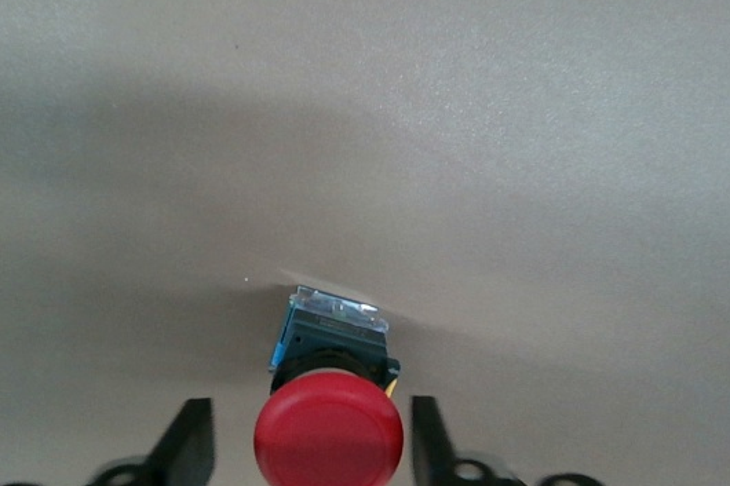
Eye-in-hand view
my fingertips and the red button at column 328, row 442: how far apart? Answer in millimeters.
It measures 33 mm.
